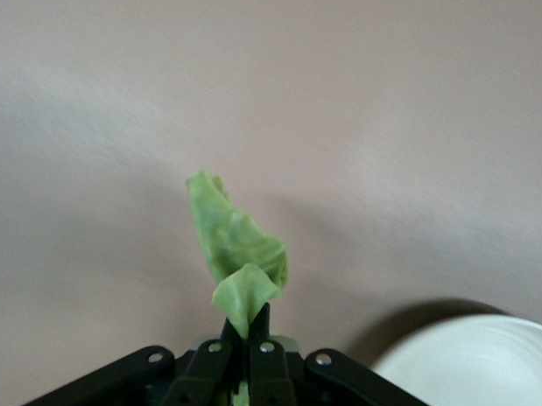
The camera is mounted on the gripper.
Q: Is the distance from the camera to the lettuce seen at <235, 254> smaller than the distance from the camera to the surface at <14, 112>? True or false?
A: True.
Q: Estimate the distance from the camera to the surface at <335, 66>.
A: I'd estimate 23.3 centimeters.
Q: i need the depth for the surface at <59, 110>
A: Somewhere near 22.8 centimeters.
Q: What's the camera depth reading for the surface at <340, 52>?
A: Depth: 23.2 centimeters.
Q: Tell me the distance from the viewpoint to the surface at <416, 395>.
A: About 24.6 centimeters from the camera.
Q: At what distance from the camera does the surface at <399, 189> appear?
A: Somewhere near 24.2 centimeters.
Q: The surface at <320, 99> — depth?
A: 23.5 centimeters.
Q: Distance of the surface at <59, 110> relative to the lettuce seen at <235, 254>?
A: Roughly 17.7 centimeters in a straight line.
